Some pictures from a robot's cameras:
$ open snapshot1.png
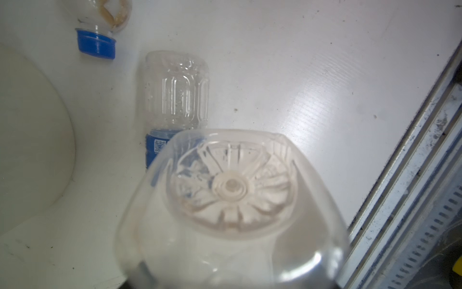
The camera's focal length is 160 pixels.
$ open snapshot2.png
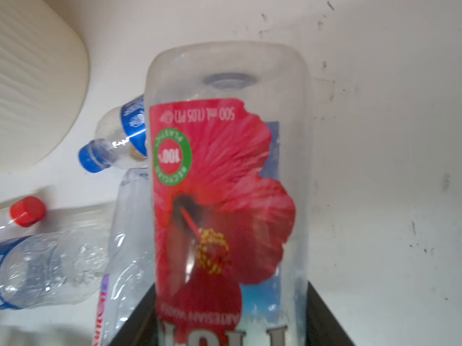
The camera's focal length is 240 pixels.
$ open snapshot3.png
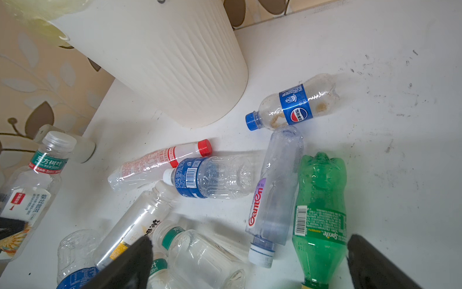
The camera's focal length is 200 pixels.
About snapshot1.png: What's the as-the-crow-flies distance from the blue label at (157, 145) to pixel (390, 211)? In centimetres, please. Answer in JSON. {"value_cm": 32.8}
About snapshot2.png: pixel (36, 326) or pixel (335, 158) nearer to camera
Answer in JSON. {"value": "pixel (335, 158)"}
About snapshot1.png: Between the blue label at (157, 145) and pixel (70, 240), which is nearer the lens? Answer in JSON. {"value": "blue label at (157, 145)"}
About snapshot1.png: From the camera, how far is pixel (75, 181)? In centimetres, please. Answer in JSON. {"value_cm": 21.9}
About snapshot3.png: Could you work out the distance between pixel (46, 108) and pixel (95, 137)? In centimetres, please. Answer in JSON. {"value_cm": 18.2}
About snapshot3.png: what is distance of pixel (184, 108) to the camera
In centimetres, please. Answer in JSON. {"value_cm": 38.7}
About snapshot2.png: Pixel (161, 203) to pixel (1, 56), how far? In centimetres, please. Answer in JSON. {"value_cm": 26.4}
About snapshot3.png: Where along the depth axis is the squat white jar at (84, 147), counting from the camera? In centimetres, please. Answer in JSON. {"value_cm": 58.1}
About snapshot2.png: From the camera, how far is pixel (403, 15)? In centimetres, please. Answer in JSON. {"value_cm": 22.6}
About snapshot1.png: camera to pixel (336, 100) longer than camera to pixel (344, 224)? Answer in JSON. {"value": false}
